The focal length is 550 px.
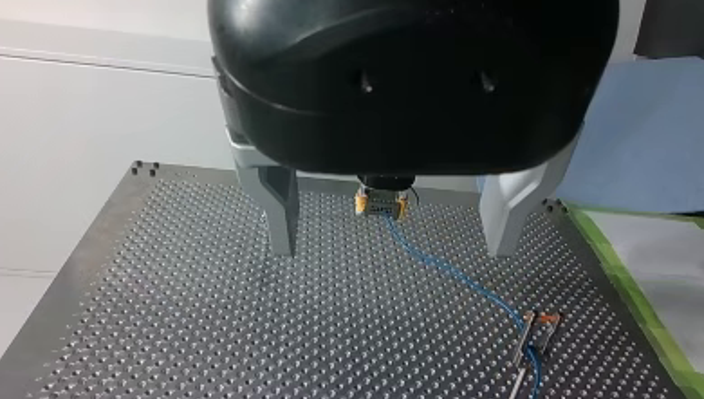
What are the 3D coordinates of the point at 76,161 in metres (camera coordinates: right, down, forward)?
(-0.728, -0.100, 1.461)

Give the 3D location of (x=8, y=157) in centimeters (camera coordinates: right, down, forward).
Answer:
(-90.0, -10.8, 144.5)

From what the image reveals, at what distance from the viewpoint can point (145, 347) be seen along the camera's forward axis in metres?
0.62

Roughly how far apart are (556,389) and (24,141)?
1.39 metres

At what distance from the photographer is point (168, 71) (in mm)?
1362

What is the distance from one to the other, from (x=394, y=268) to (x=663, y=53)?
1180 mm

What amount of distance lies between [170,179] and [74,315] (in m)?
0.36

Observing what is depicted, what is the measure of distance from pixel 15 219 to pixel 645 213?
1.59 m

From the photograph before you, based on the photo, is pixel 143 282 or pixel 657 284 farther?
pixel 657 284

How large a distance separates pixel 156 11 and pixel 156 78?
0.24 metres

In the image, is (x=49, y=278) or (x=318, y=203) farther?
(x=49, y=278)

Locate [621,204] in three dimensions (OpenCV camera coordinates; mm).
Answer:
(559, 11, 1141)

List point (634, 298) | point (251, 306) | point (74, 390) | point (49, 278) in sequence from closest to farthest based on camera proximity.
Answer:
point (74, 390) < point (251, 306) < point (634, 298) < point (49, 278)

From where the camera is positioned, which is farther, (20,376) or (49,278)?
(49,278)

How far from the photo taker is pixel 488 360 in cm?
67.3

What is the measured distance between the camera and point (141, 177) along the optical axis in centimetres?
95.7

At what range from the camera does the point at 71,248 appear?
1.60 meters

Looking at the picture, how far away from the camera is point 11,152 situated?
1.44 meters

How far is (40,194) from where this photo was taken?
150.4 cm

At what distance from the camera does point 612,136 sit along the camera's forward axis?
125.8 centimetres

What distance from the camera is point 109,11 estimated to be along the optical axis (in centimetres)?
149.3

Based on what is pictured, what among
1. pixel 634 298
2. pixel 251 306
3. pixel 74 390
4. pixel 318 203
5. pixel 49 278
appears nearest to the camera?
pixel 74 390

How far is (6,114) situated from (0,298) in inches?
22.14
